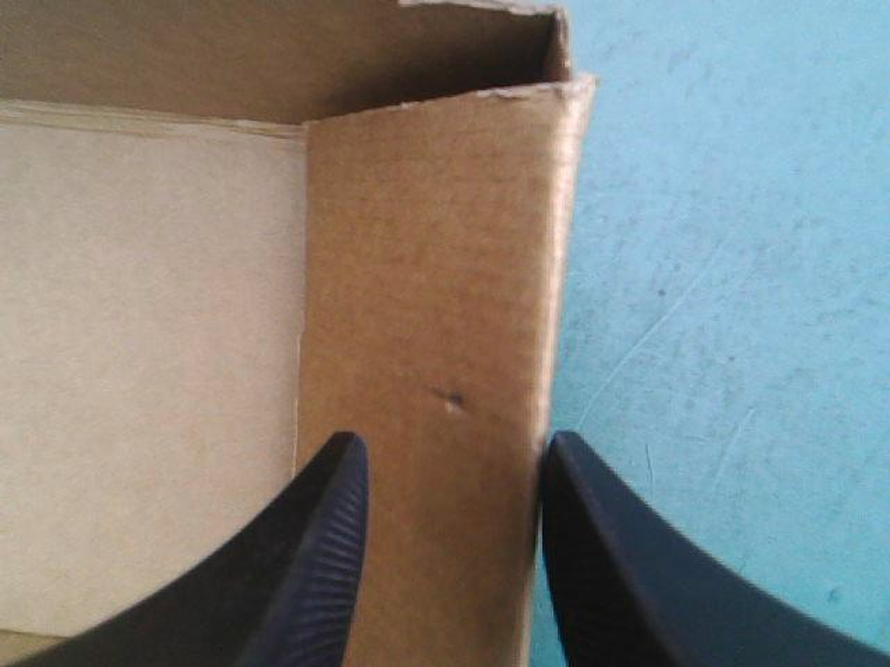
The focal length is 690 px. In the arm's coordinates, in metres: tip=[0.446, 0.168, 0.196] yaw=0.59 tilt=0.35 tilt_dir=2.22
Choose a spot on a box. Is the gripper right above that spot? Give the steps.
Box: at (285, 211)
Spot straight below the gripper: (453, 395)
Offset right in the image: about -0.054 m
Offset up in the image: about 0.059 m
Image right, in the arm's axes = (cos(yaw), sin(yaw)) = (cos(0.59), sin(0.59)) = (0.831, 0.556)
Image up, in the arm's axes = (-sin(yaw), cos(yaw)) = (-0.556, 0.831)
Move = offset right * image right + offset up * image up = -0.054 * (0.831, 0.556) + 0.059 * (-0.556, 0.831) = (-0.078, 0.019) m
New position = tip + move = (0.446, 0.168) + (-0.078, 0.019) = (0.368, 0.187) m
Length of the move = sqrt((-0.078)^2 + 0.019^2) = 0.080 m
Lined up (within 0.02 m)? 0.080 >= 0.02, so no
